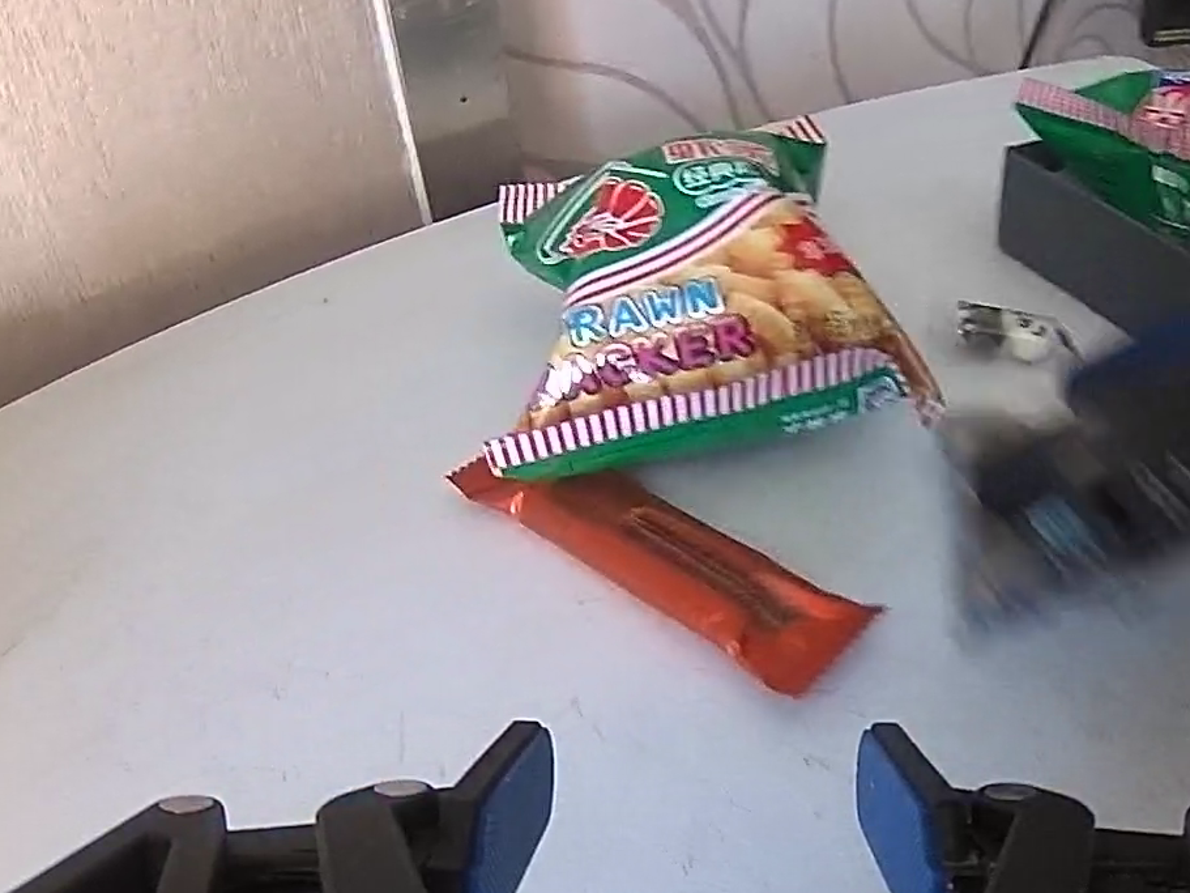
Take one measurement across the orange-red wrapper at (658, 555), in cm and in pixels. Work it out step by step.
Actual size: about 2.5 cm
Endpoints: (637, 598), (681, 512)
Size in pixels = sqrt((681 - 637)^2 + (598 - 512)^2) = 97 px
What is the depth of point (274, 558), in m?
0.26
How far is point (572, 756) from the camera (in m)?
0.21
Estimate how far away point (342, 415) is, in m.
0.31
